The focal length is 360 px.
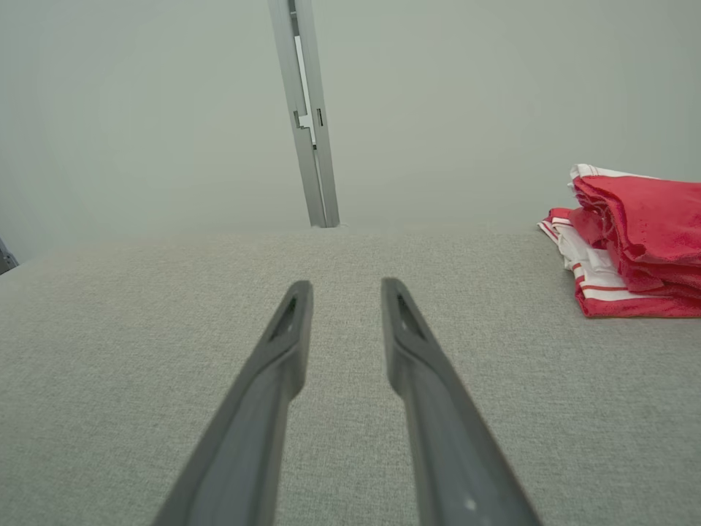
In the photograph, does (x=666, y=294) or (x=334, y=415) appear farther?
(x=666, y=294)

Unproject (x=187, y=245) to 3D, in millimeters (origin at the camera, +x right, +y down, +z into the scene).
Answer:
(-239, -26, 519)

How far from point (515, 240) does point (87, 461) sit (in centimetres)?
44.2

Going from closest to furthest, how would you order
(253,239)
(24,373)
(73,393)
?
(73,393)
(24,373)
(253,239)

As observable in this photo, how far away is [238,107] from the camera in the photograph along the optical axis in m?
0.771

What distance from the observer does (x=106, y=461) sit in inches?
9.08

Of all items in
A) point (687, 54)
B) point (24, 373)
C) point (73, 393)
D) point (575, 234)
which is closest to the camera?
point (73, 393)

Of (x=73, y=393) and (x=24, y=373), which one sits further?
(x=24, y=373)

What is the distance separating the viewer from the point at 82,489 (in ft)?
0.713

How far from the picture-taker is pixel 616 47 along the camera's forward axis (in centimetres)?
63.5

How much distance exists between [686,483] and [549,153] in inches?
26.82

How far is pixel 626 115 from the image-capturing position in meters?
0.684

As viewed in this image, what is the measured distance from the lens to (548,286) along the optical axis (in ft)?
1.100

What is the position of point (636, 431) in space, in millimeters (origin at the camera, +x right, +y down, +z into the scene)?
(166, 98, 212)

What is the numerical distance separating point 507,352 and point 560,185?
630 mm

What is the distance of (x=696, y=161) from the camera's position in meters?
0.705

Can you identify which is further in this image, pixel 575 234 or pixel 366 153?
pixel 366 153

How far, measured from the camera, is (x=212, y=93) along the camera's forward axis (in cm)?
76.3

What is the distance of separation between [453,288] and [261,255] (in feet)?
0.786

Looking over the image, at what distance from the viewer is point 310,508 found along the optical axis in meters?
0.197

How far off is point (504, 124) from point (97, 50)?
34.56 inches

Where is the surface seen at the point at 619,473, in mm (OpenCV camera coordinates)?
(144, 113, 195)

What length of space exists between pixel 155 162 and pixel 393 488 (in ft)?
2.967
